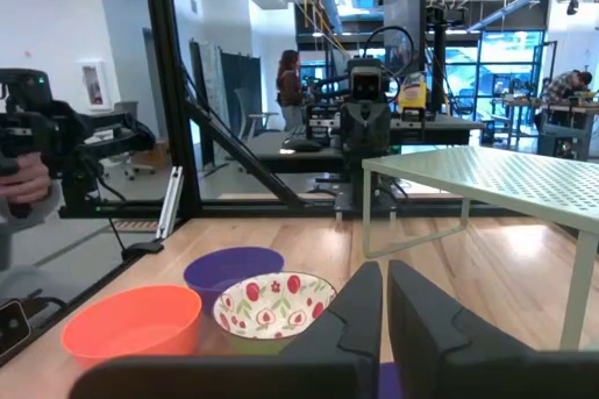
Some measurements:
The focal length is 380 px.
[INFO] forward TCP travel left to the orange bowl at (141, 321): 23.4 centimeters
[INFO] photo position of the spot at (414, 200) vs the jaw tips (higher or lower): higher
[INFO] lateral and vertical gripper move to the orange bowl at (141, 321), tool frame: 23.2 centimeters left / 19.2 centimeters down
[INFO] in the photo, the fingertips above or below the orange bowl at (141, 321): above
